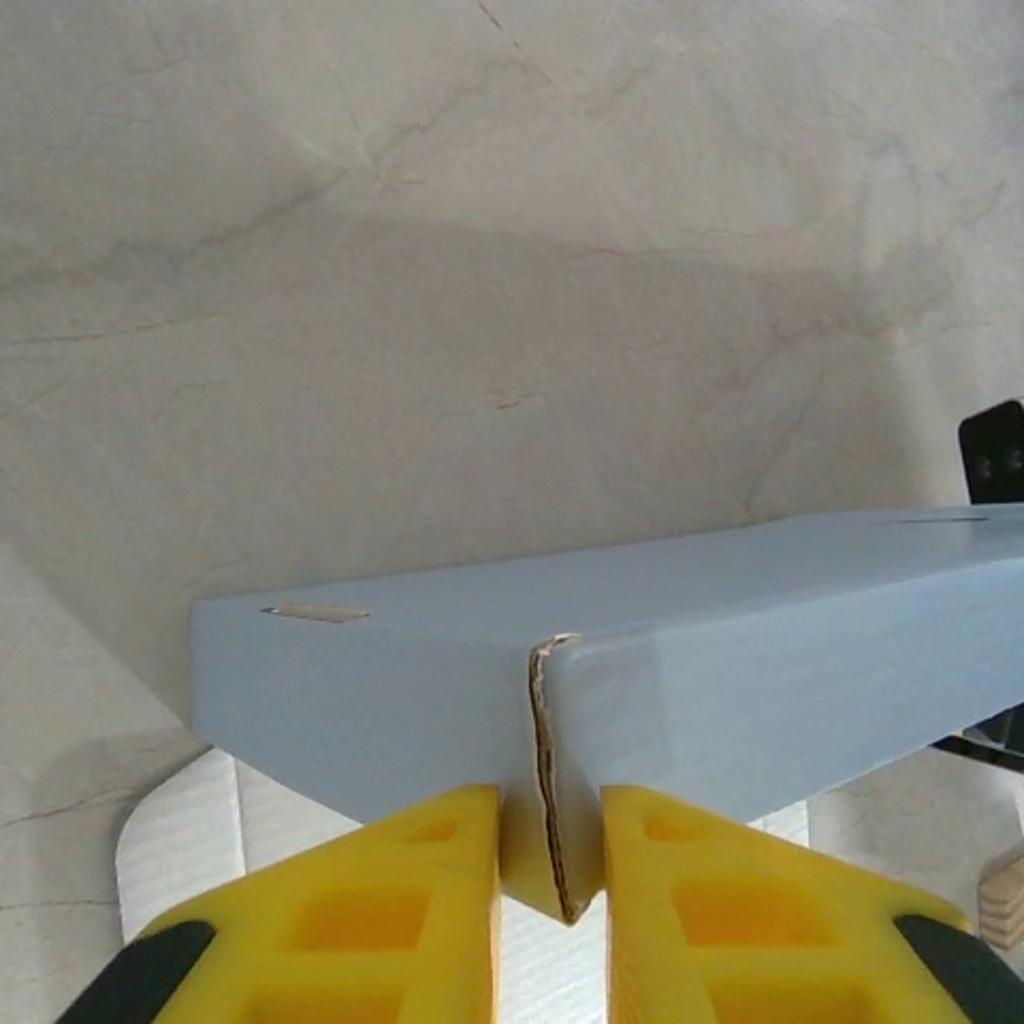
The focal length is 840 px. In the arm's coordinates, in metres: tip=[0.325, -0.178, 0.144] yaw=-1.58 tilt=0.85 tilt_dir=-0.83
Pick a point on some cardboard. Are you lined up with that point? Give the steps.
Cardboard: pixel (734, 670)
Where the gripper would land, going straight down: (411, 784)
Offset right in the picture ~ 0.024 m
Offset up in the picture ~ 0.017 m
Picture right, in the arm's axes = (cos(yaw), sin(yaw)) = (cos(-1.58), sin(-1.58)) = (-0.009, -1.000)
Picture up, in the arm's axes = (-sin(yaw), cos(yaw)) = (1.000, -0.009)
Move = offset right * picture right + offset up * picture up = 0.024 * (-0.009, -1.000) + 0.017 * (1.000, -0.009) = (0.017, -0.024) m
New position = tip + move = (0.325, -0.178) + (0.017, -0.024) = (0.342, -0.202) m
Length of the move = sqrt(0.017**2 + (-0.024)**2) = 0.029 m
Lined up (within 0.02 m)? 0.029 >= 0.02, so no
